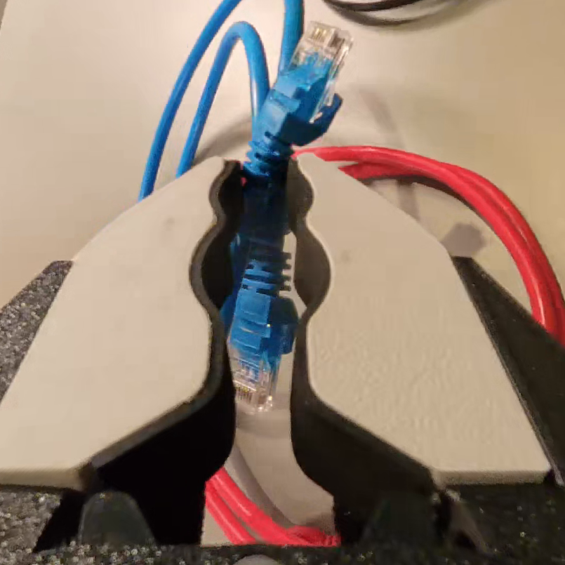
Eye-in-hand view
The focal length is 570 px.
Is the distance from the camera to the spot at [376, 215] greater than the distance to the spot at [2, 501]?
1) No
2) Yes
2)
How far is the spot at [150, 379] to the spot at [543, 564]?
1) 14 cm
2) 8 cm
3) 3 cm
4) 5 cm
4)
Give me the difference in range between the spot at [296, 178] and the spot at [71, 509], the first being farther.
1) 3 cm
2) 1 cm
3) 5 cm
3)
